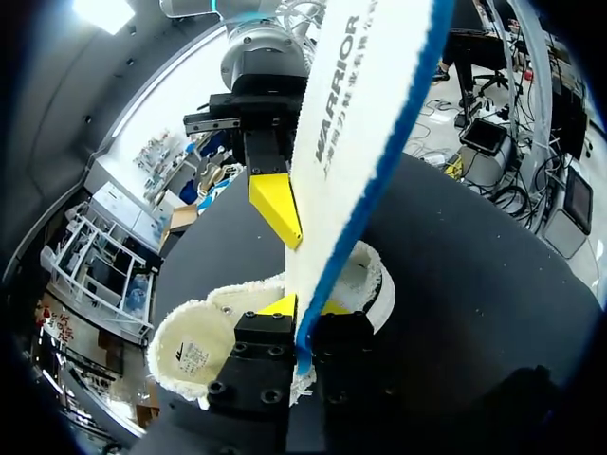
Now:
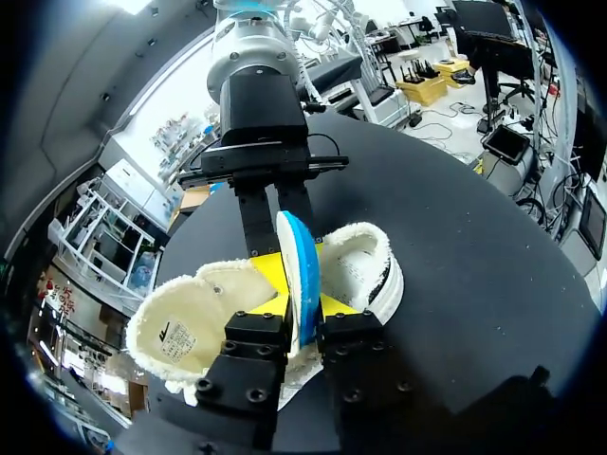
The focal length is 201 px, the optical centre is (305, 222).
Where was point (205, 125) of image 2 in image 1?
[187, 143]
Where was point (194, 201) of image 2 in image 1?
[184, 220]
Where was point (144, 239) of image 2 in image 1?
[135, 261]
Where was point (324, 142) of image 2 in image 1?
hidden
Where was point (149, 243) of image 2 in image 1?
[140, 265]
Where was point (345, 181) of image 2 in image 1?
hidden
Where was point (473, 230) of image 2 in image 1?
[456, 236]
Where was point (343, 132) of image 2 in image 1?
hidden
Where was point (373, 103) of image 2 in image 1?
hidden
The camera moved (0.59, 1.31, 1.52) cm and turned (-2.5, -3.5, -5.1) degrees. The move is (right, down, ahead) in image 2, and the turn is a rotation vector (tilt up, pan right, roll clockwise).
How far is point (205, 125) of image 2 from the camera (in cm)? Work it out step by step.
In image 1: (187, 143)
Lens distortion: too large to triangulate
Depth ≈ 371.5 cm
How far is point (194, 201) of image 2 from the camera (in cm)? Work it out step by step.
In image 1: (184, 220)
Lens distortion: too large to triangulate
Depth ≈ 120.9 cm
